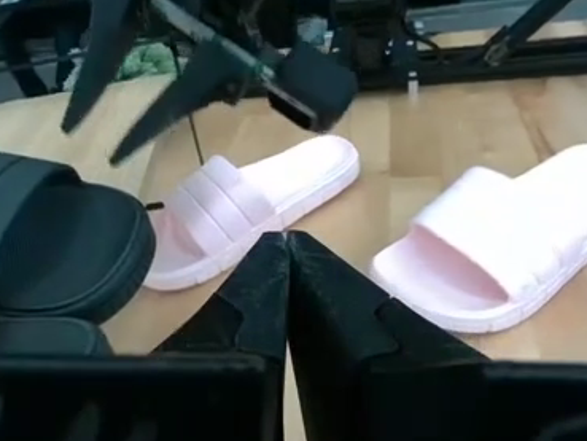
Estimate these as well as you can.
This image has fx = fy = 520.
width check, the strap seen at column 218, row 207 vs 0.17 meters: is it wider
No.
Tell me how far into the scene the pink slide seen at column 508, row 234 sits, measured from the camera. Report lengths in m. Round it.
0.35 meters.
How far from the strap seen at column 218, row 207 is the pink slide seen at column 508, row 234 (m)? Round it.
0.22 meters.
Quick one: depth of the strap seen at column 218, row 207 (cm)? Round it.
45 centimeters.
